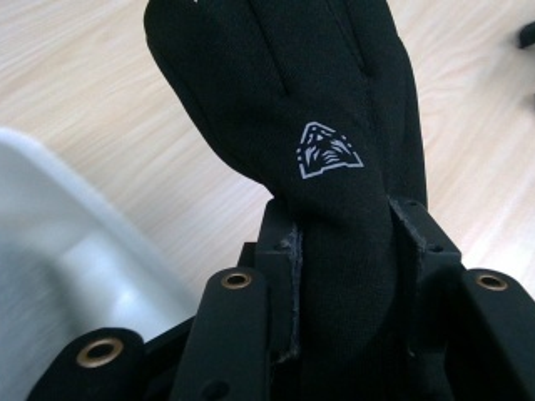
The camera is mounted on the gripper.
<question>I'm wondering whether the small white emblem is less wide than 3.1 centimetres.</question>
<answer>yes</answer>
<question>How far do you reckon the small white emblem @ (328, 151) is from the glove @ (290, 92)? Report lengths in cm. A rough figure will do. Number only.</question>
<answer>2</answer>
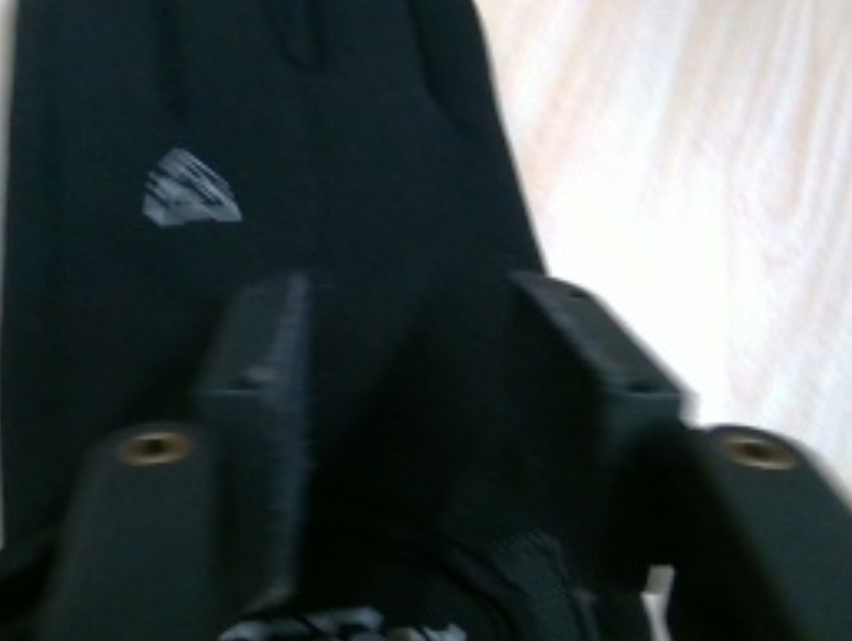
<question>I'm wondering whether the small grey logo is less wide than 3 centimetres.</question>
<answer>yes</answer>
